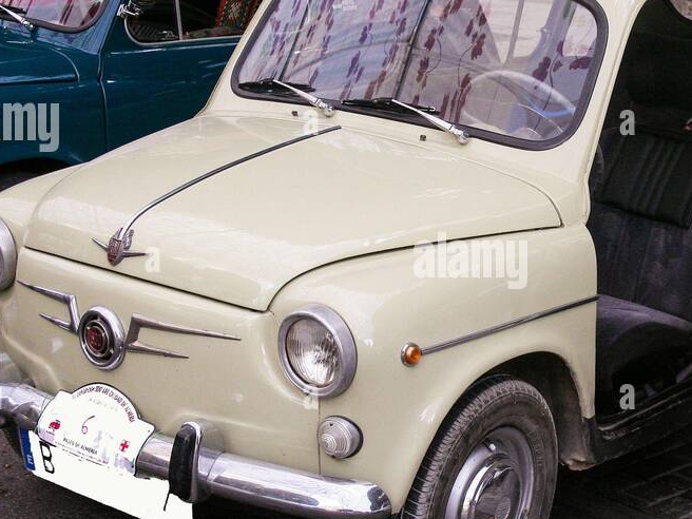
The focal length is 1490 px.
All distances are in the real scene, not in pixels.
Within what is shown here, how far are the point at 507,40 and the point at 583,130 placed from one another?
1.50 ft

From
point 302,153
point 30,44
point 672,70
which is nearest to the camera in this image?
point 302,153

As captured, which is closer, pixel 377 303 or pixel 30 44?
pixel 377 303

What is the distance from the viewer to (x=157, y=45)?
738 cm

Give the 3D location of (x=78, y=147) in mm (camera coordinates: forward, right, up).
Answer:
(7030, -1225, 515)

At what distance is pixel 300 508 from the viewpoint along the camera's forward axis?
3.84 metres

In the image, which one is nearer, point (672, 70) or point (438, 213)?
point (438, 213)

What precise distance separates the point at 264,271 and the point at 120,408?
24.0 inches

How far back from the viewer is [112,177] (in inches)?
185

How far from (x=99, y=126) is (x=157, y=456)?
3.29 meters

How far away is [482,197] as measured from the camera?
444 cm

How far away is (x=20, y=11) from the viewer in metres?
7.44

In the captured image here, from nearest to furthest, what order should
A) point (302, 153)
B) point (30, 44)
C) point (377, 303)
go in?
point (377, 303), point (302, 153), point (30, 44)

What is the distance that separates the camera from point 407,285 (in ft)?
13.0

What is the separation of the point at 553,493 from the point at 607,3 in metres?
1.59

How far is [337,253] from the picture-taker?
13.2 ft

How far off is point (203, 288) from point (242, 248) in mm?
151

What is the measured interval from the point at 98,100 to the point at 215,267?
320cm

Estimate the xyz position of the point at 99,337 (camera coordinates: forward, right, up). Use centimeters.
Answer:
(429, -69, -22)

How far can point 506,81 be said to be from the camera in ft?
15.9

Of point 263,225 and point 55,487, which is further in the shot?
point 55,487

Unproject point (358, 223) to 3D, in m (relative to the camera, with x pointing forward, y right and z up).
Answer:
(4.18, 0.03, 0.10)

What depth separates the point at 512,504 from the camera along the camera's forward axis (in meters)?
4.40
